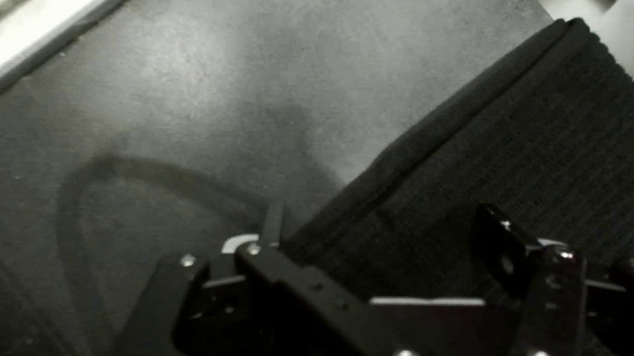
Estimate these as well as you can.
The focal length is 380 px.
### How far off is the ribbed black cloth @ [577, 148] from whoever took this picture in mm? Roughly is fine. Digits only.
175

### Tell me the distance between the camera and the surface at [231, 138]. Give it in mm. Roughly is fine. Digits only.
166

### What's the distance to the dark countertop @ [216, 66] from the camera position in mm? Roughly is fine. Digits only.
168

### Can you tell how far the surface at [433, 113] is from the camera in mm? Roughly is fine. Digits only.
175

